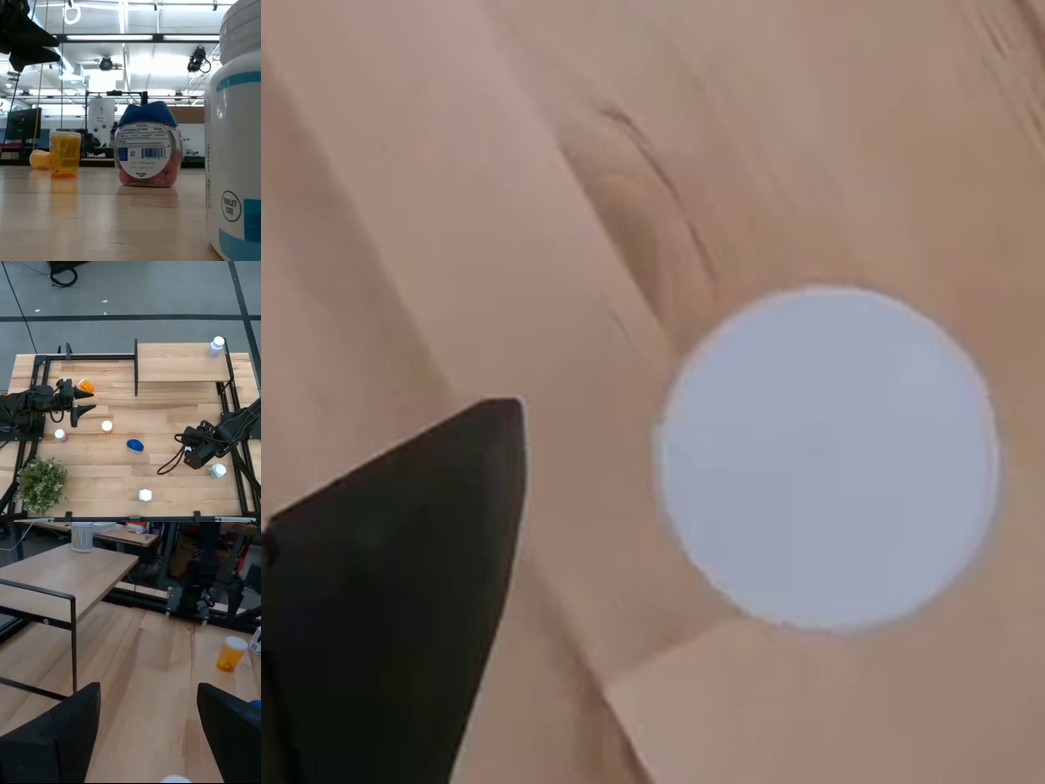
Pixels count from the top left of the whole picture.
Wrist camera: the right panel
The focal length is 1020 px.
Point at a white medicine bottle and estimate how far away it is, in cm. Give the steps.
Position in the image: (824, 462)
Endpoints: (654, 459), (999, 459)
Size in pixels = 999 - 654 = 345 px
Physical size ~ 4.5 cm
Distance from the camera = focal length * physical size / size in pixels = 1020 * 4.5 / 345 = 13.3 cm
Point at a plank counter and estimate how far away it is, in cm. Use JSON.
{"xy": [293, 67], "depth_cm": 19.9}
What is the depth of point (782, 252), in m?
0.198
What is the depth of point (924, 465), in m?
0.132
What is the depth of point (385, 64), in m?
0.199
